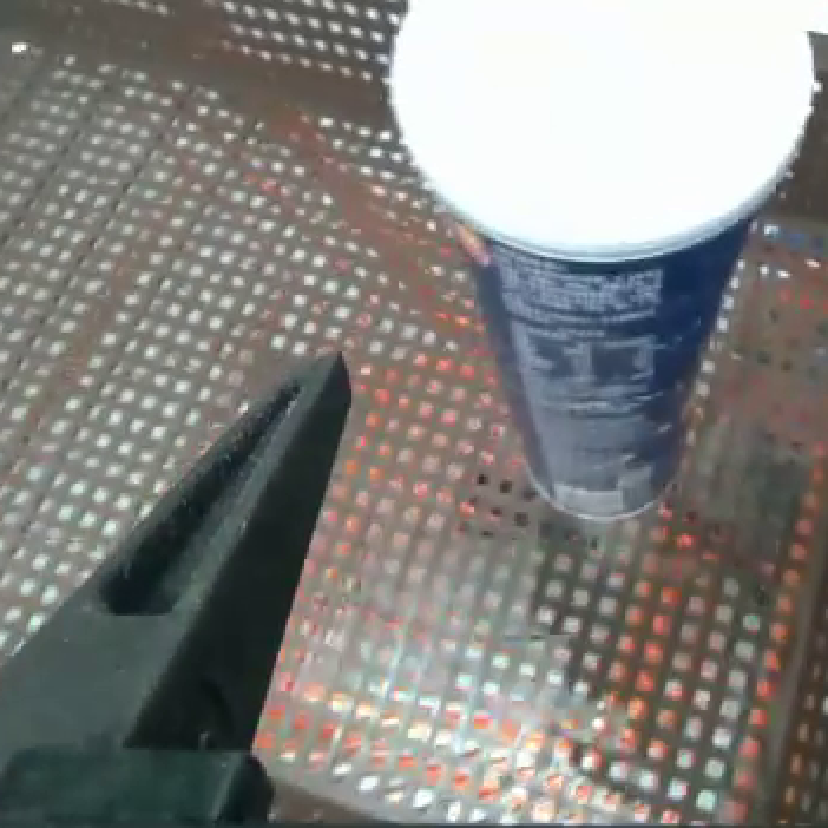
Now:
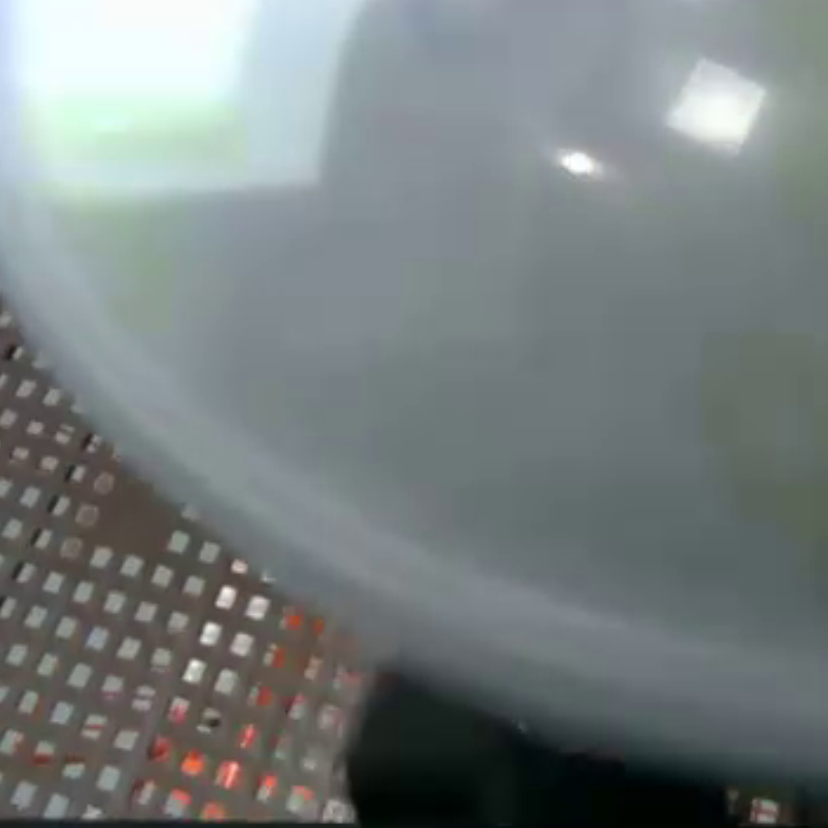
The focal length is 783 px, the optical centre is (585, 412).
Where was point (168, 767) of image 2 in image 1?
hidden
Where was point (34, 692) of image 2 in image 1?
hidden
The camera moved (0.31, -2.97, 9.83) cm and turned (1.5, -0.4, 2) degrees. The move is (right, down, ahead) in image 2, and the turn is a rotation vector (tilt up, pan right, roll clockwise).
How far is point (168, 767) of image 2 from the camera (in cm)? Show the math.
In image 1: hidden, so can't triangulate
Depth ≈ 21.8 cm
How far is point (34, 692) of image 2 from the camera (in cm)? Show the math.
In image 1: hidden, so can't triangulate
Depth ≈ 22.8 cm
